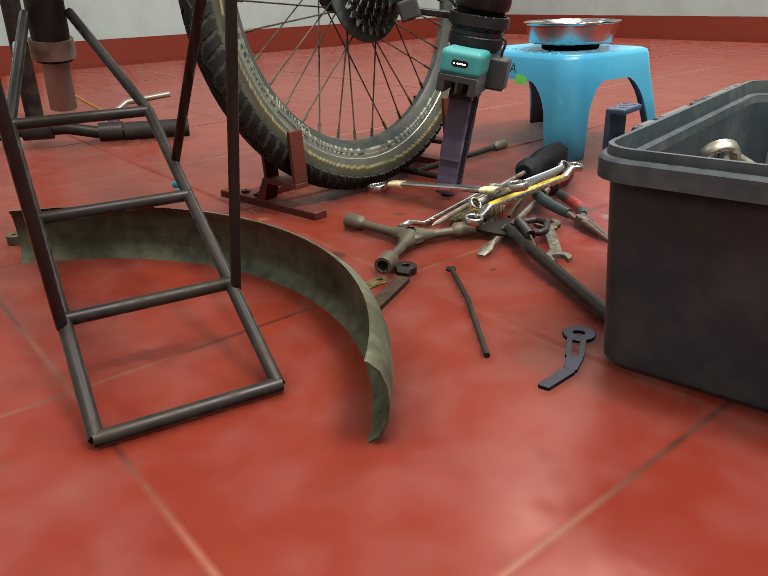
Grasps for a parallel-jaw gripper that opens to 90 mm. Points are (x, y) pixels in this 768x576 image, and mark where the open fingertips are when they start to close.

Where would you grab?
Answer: [[350, 343], [396, 339]]

